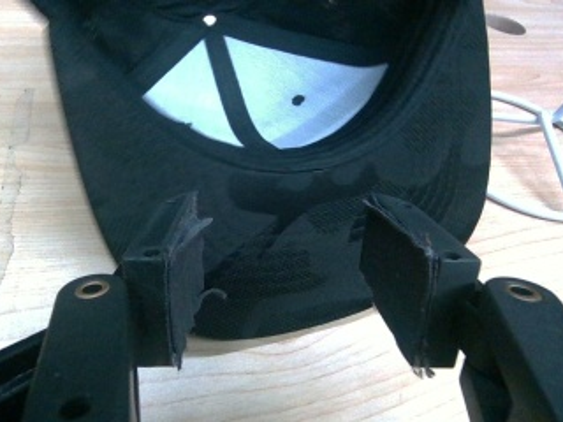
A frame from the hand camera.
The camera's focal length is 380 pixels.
farther target (the spot at pixel (23, 225), the spot at pixel (507, 125)): spot at pixel (507, 125)
the brim @ (289, 247) vs the spot at pixel (379, 224) closest: spot at pixel (379, 224)
lens-to-spot at pixel (419, 384) distance (inches): 6.2
foreground pick, the spot at pixel (405, 285) vs the spot at pixel (217, 90): spot at pixel (405, 285)
the spot at pixel (201, 120) camera distance (inches): 9.2
3D dist the brim @ (289, 247) to the spot at pixel (405, 285) (inches): 3.5
3D dist the spot at pixel (507, 125) to the spot at pixel (201, 120) (inches): 9.2
